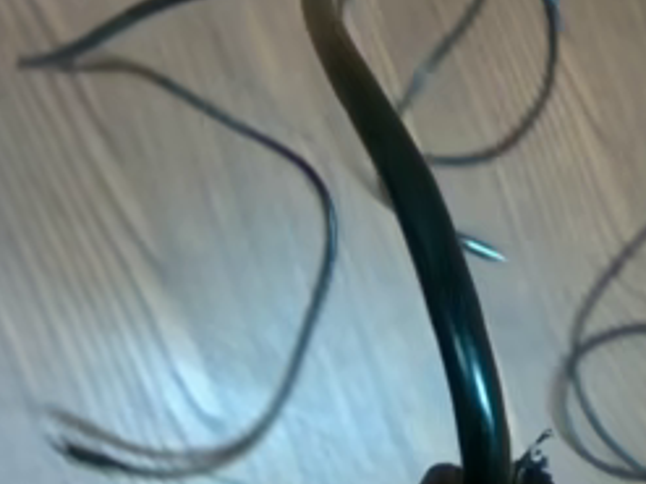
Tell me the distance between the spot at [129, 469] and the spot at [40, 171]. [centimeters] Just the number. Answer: 16.1
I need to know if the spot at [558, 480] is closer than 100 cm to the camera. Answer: Yes
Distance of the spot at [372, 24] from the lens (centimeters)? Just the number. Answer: 50.6
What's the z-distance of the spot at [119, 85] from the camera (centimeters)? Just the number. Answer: 47.9
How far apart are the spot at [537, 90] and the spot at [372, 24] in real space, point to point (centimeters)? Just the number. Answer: 11.3
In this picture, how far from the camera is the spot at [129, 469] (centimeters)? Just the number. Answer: 47.8
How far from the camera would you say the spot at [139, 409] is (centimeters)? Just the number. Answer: 47.9
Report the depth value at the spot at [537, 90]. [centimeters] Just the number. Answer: 52.7
